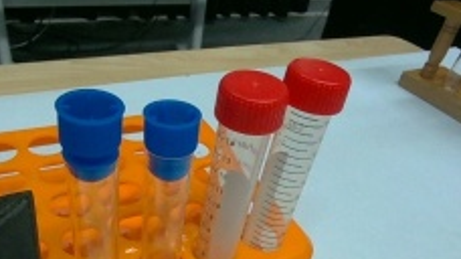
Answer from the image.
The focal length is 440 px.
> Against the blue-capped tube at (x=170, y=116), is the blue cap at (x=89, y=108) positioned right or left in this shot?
left
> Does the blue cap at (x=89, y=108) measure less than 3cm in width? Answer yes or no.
yes
